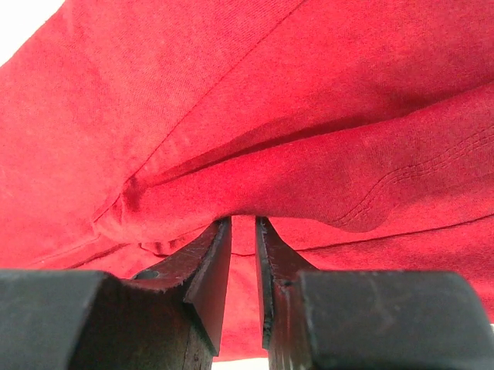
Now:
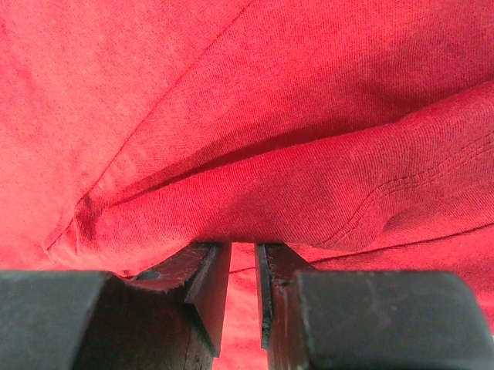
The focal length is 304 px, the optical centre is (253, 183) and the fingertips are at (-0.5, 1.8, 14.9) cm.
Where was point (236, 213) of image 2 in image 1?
[266, 190]
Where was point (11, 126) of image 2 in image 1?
[77, 114]
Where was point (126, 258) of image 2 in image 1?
[165, 228]
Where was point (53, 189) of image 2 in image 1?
[104, 170]
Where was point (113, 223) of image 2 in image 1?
[156, 199]
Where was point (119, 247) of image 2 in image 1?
[159, 218]
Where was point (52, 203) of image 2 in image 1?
[101, 183]
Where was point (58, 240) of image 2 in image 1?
[105, 213]
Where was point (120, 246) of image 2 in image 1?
[160, 216]
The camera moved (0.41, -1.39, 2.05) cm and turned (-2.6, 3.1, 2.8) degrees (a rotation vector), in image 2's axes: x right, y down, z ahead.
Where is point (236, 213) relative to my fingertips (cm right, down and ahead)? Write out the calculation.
In image 1: (266, 190)
Lens distortion: small
With the camera's turn undone = (266, 190) rotated by (2.6, -3.1, -2.8) degrees = (250, 176)
Disparity in y = 176 − 213 = -37 px
Pixels from centre = 176 − 183 = -7 px
Depth = (focal length × move down − pixels from centre × move ahead) ÷ disparity = (304 × (-1.39) − (-7) × 2.05) ÷ (-37) = (-422.56 − (-14.35)) ÷ (-37) = -408.21 ÷ (-37) = 11.0 cm
Right of the camera = (x − centre x) × depth ÷ focal length = (236 − 253) × 11.0 ÷ 304 = -0.6 cm
Down from the camera = (y − centre y) × depth ÷ focal length = (213 − 183) × 11.0 ÷ 304 = 1.1 cm
From the fingertips = (right, down, depth) − fingertips = (-0.6, 1.1, 11.0) − (-0.5, 1.8, 14.9) = (-0.1, -0.7, -3.9) cm
Between the fingers? no
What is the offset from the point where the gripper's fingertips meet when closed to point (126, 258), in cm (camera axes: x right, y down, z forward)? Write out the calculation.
In image 1: (165, 228)
Lens distortion: small
With the camera's turn undone = (165, 228) rotated by (2.6, -3.1, -2.8) degrees = (149, 219)
Disparity in y = 219 − 258 = -39 px
Pixels from centre = 219 − 183 = 36 px
Depth = (focal length × move down − pixels from centre × move ahead) ÷ disparity = (304 × (-1.39) − 36 × 2.05) ÷ (-39) = (-422.56 − 73.8) ÷ (-39) = -496.36 ÷ (-39) = 12.7 cm
Right of the camera = (x − centre x) × depth ÷ focal length = (126 − 253) × 12.7 ÷ 304 = -5.3 cm
Down from the camera = (y − centre y) × depth ÷ focal length = (258 − 183) × 12.7 ÷ 304 = 3.1 cm
From the fingertips = (right, down, depth) − fingertips = (-5.3, 3.1, 12.7) − (-0.5, 1.8, 14.9) = (-4.8, 1.3, -2.2) cm
Between the fingers? maybe
